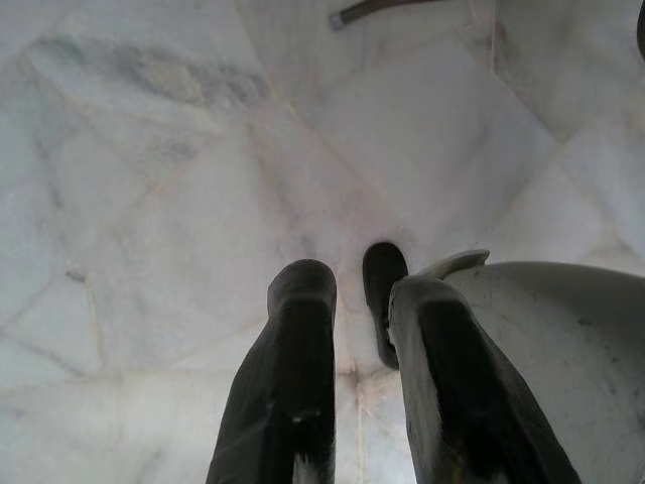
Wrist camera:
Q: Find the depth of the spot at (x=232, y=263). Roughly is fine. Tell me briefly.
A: Seen from the camera, the spot at (x=232, y=263) lies at a depth of 670 millimeters.
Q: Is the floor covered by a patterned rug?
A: No, it's bare
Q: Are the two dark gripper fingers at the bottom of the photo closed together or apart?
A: Apart
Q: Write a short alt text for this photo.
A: Two dark gripper fingers reach over a pale marble-like floor, with a rounded whitish object at the right.
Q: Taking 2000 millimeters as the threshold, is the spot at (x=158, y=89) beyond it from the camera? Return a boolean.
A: false
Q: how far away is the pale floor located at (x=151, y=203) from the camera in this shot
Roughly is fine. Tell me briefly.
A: Along the camera's viewing axis, the pale floor located at (x=151, y=203) is 670 millimeters out.
